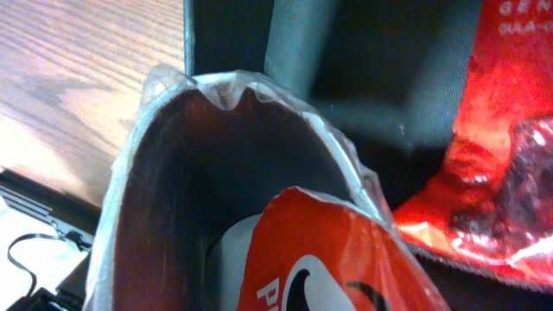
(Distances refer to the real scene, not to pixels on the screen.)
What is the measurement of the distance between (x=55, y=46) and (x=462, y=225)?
0.28 m

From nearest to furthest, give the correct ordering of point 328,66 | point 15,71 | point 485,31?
point 485,31 → point 328,66 → point 15,71

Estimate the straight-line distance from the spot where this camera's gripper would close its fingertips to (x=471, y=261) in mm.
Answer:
95

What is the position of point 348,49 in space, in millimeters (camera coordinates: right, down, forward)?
(37, -52, 139)

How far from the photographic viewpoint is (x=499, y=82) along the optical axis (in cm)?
9.9

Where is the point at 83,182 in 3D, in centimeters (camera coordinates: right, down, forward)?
(-22.1, 3.3, 32.2)

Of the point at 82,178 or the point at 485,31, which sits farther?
the point at 82,178

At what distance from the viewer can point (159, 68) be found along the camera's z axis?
0.19m

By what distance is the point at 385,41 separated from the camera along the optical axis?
131mm

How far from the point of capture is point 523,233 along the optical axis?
0.355 feet

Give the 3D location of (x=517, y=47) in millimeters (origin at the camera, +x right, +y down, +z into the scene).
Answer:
(80, -35, 92)

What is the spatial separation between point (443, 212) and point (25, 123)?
0.38 m

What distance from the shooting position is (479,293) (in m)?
0.14

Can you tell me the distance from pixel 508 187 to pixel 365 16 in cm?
9.3

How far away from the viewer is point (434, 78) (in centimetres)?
13.4

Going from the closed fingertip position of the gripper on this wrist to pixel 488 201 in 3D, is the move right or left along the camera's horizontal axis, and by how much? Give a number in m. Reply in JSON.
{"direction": "right", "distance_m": 0.089}

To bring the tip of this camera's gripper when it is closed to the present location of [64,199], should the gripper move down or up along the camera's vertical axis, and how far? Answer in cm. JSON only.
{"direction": "down", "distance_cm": 2.4}

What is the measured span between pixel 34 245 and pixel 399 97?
48.3 cm

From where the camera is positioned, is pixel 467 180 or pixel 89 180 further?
pixel 89 180

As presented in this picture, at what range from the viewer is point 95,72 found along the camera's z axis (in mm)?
209

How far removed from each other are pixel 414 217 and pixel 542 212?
44 mm

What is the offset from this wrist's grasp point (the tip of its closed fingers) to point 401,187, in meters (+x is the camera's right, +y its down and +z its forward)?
(0.081, -0.013, 0.082)

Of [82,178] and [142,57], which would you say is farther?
[82,178]

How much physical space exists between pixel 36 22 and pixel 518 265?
12.50 inches

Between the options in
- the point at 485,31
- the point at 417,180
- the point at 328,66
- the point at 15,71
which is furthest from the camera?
the point at 15,71

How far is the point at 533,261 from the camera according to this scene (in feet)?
0.36

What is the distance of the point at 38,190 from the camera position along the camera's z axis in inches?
14.45
